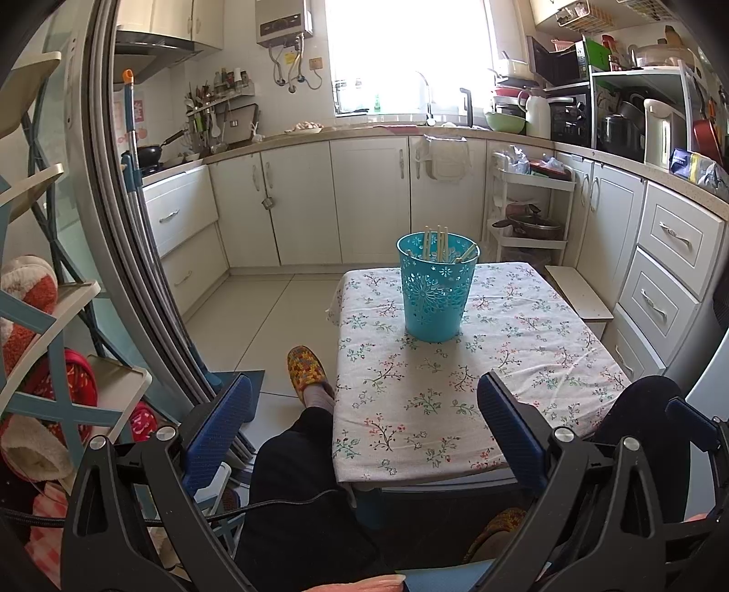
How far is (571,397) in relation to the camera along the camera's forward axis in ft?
1.038

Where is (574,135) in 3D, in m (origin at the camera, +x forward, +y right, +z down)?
(0.965, 1.111, -0.844)

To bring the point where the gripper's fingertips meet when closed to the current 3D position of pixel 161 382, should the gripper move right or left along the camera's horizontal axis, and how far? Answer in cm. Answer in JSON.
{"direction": "left", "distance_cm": 42.4}

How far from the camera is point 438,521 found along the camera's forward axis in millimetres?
516

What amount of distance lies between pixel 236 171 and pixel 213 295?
0.720 metres

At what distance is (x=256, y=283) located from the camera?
1556 millimetres

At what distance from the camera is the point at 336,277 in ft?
5.059

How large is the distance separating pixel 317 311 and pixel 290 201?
583 mm

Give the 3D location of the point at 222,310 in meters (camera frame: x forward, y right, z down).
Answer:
(1.354, -0.741, 0.075)

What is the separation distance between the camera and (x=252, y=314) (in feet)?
4.303

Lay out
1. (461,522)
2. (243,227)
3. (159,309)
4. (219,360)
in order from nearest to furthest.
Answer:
(159,309)
(461,522)
(219,360)
(243,227)

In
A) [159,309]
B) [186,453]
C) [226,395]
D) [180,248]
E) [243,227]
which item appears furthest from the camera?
[243,227]

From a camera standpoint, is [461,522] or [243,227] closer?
[461,522]

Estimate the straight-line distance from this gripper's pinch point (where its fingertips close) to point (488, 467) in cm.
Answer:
26.1

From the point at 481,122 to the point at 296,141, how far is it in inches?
47.62

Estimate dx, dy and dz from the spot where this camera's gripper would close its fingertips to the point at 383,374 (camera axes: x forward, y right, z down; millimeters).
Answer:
(287, 32, 85)

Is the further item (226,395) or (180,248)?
(180,248)

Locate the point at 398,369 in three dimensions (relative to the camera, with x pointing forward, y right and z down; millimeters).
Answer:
(424, 56, 114)

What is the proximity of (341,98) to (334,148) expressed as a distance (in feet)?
2.436

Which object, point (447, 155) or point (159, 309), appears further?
point (447, 155)

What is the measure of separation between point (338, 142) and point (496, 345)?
1.148 meters

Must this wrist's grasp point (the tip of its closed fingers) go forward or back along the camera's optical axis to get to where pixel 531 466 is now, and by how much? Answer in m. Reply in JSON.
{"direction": "back", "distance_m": 0.064}

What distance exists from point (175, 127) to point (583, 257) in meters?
2.660

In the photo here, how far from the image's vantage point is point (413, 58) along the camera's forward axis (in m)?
1.340

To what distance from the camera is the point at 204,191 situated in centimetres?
127.1

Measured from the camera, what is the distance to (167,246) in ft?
3.436

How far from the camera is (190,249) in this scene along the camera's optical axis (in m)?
1.242
